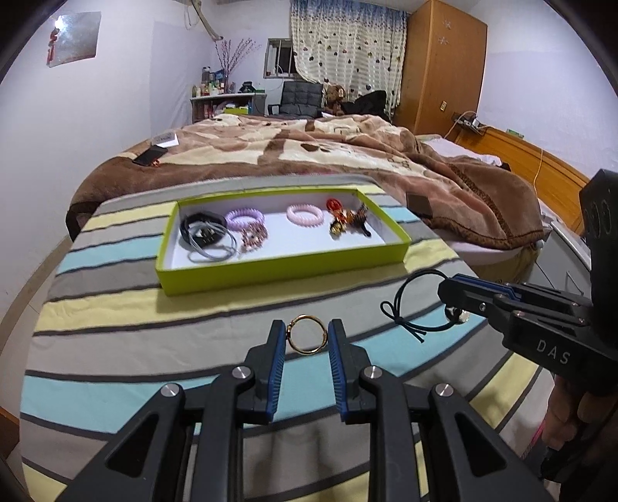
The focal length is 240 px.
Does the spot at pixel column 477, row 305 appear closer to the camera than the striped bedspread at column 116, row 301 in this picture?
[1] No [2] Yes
[2]
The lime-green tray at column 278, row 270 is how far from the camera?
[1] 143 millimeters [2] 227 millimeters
[2]
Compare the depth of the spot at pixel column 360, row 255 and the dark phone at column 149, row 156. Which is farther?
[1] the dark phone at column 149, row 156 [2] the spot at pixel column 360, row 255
[1]
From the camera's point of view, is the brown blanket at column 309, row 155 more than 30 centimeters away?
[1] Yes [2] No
[1]
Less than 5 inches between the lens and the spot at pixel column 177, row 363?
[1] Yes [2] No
[2]
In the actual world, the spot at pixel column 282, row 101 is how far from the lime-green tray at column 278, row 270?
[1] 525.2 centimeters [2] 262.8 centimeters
[2]
